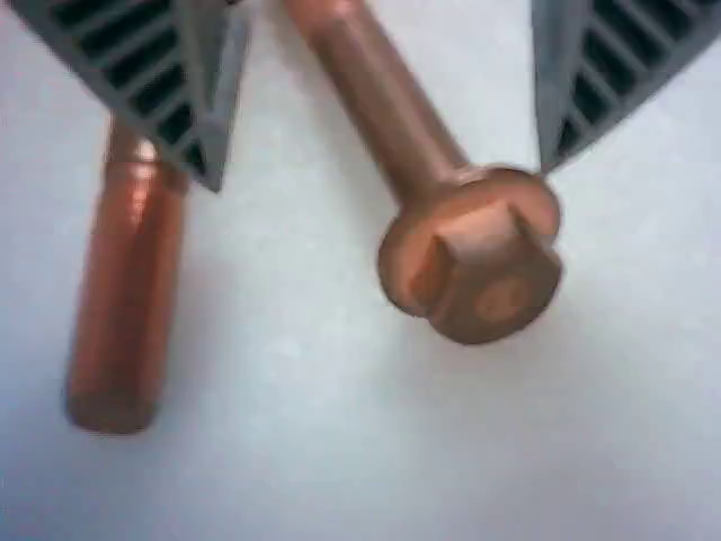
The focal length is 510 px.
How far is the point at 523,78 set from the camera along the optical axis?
120mm

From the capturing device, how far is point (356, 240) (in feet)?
0.469

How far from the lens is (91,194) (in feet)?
0.470

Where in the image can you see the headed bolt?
(468, 254)
